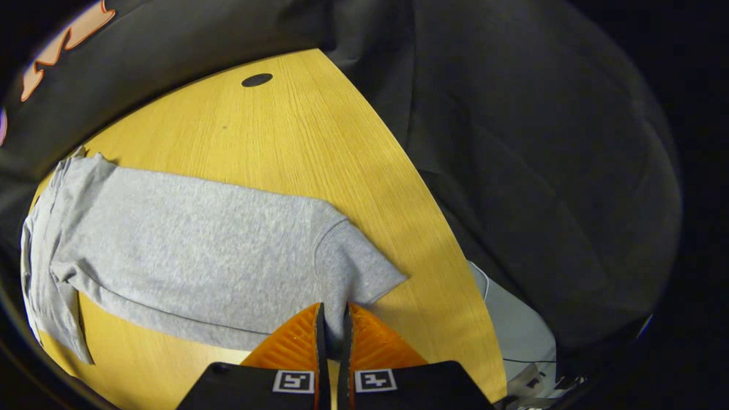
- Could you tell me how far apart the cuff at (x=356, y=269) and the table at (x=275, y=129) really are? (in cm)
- Roughly 22.3 centimetres
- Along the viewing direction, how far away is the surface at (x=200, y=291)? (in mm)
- Roughly 140 millimetres
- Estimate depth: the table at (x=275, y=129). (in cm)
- Roughly 27.1 centimetres
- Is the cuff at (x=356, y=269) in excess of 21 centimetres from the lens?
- No
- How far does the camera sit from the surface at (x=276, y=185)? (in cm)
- Roughly 21.9 centimetres
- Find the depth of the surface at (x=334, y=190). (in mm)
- Roughly 220 millimetres
